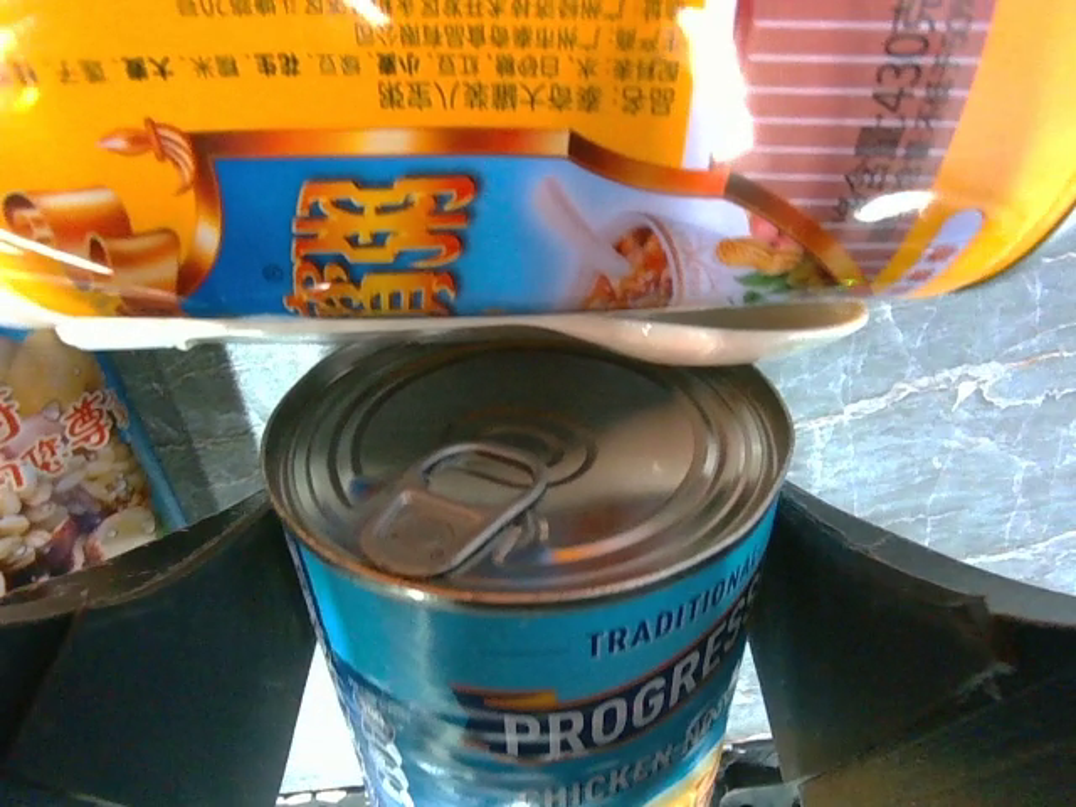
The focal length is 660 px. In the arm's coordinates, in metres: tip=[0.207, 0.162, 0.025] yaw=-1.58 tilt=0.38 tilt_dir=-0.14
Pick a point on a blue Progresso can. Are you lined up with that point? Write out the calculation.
Blue Progresso can: at (528, 520)
Spot straight below the gripper: (529, 479)
Gap right in the picture: about -0.002 m
Gap up in the picture: about 0.033 m (as if seen from straight overhead; perspective puts the point's pixel below the landing spot)
Picture right, in the arm's axes = (cos(yaw), sin(yaw)) = (cos(-1.58), sin(-1.58)) = (-0.009, -1.000)
Picture up, in the arm's axes = (-sin(yaw), cos(yaw)) = (1.000, -0.009)
Move = gap right * picture right + gap up * picture up = -0.002 * (-0.009, -1.000) + 0.033 * (1.000, -0.009) = (0.033, 0.002) m
Goal = tip + move = (0.207, 0.162) + (0.033, 0.002) = (0.240, 0.164) m
Distance to move = sqrt(0.033^2 + 0.002^2) = 0.033 m
Lined up (within 0.02 m)? 0.033 >= 0.02, so no
